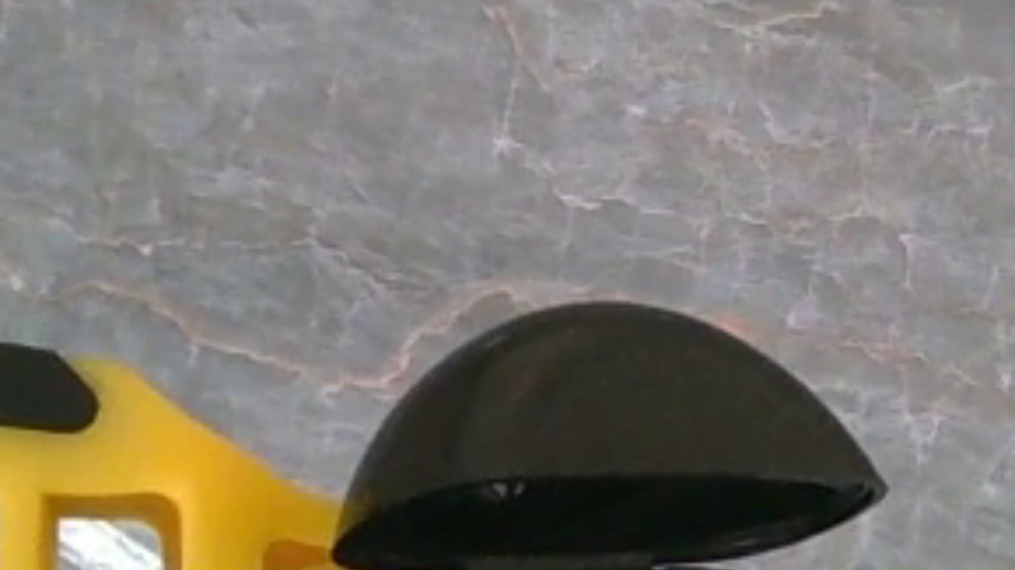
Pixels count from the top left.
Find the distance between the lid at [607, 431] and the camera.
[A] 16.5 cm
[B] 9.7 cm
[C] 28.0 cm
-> B
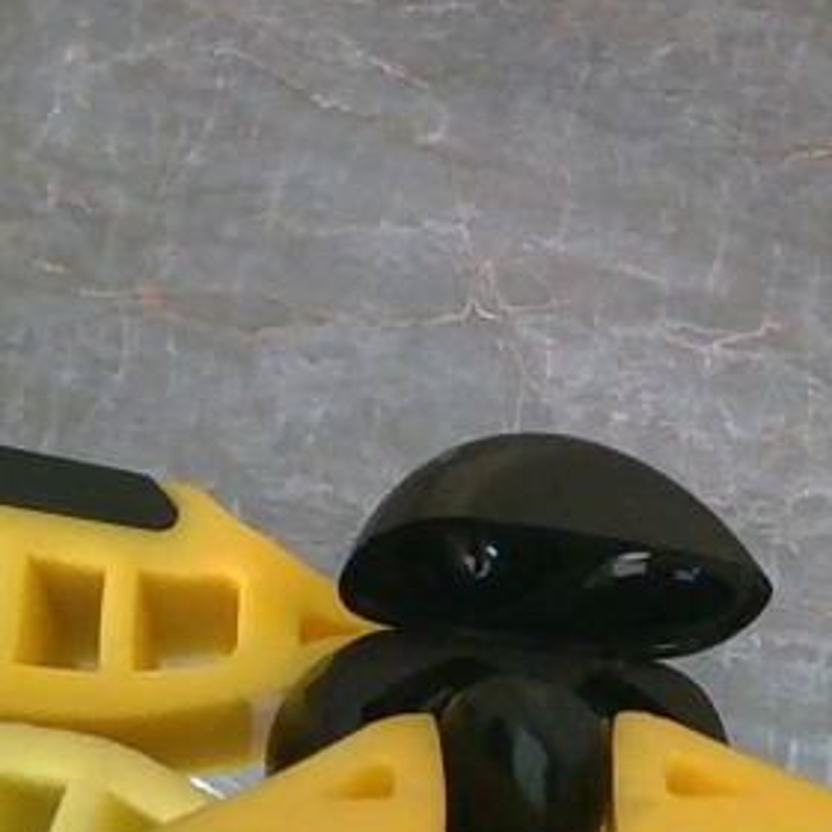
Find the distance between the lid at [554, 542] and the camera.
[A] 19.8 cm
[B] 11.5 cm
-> B
